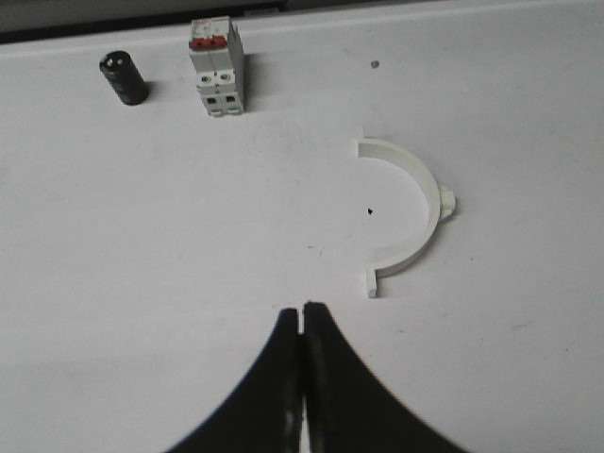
To pick up the cylinder at (x=118, y=68), how wide is it across?
[A] 9.2 cm
[B] 16.8 cm
[C] 5.0 cm
[D] 2.8 cm
[D]
Could you tell me how far apart the cylinder at (x=118, y=68) and the breaker at (x=214, y=44) really are?
[A] 10.1 cm
[B] 5.6 cm
[A]
What's the camera depth reading for the breaker at (x=214, y=44)?
[A] 58.1 cm
[B] 84.6 cm
[C] 27.4 cm
[D] 39.8 cm
[D]
Depth to the cylinder at (x=118, y=68), please.
[A] 73.9 cm
[B] 43.2 cm
[C] 126.4 cm
[B]
